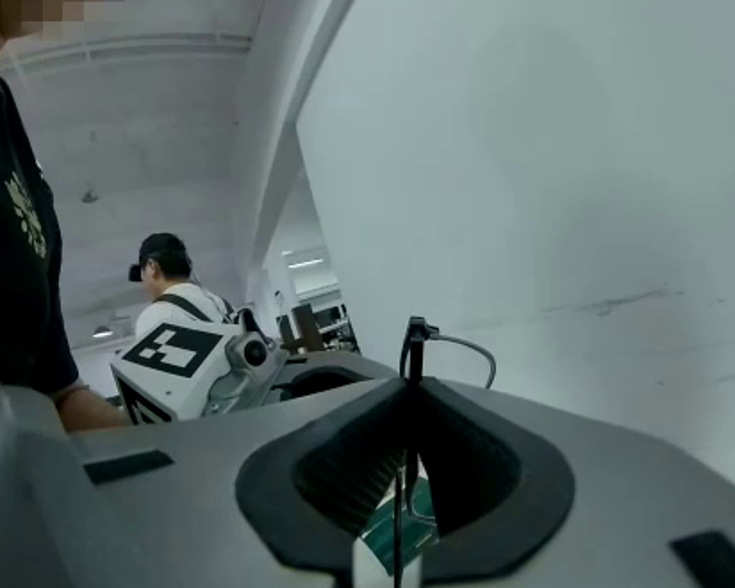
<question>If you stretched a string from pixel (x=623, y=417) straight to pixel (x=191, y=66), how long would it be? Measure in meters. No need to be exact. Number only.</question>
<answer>3.5</answer>
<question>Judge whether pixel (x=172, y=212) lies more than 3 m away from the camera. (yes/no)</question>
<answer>yes</answer>
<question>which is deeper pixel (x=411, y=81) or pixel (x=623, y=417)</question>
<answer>pixel (x=411, y=81)</answer>
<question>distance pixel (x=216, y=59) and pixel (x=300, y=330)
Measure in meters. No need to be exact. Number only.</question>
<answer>2.7</answer>
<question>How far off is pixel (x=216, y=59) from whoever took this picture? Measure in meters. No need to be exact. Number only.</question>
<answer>1.9</answer>
